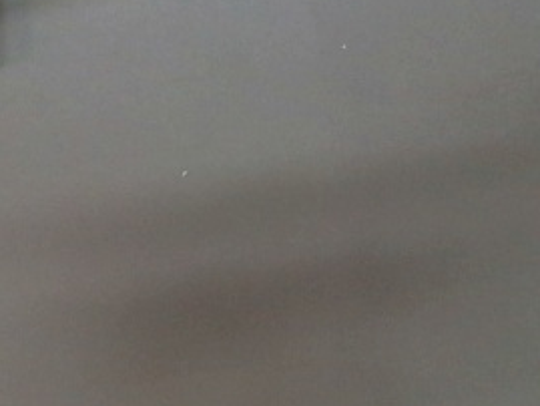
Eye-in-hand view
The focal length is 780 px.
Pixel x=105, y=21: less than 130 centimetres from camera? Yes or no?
yes

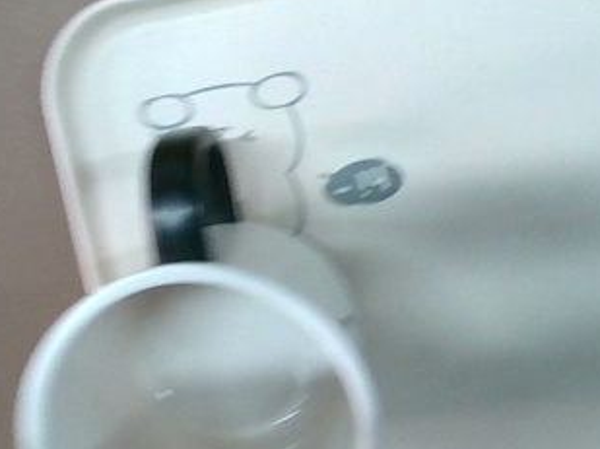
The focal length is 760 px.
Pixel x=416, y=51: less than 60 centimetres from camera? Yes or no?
yes

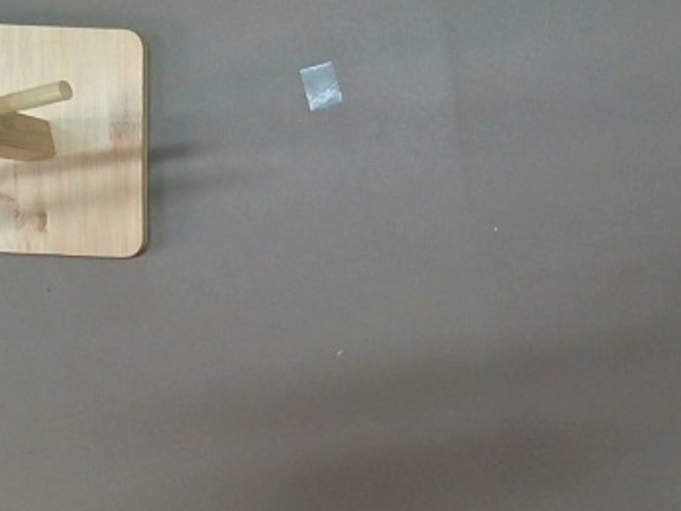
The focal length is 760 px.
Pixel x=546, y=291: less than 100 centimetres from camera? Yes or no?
yes

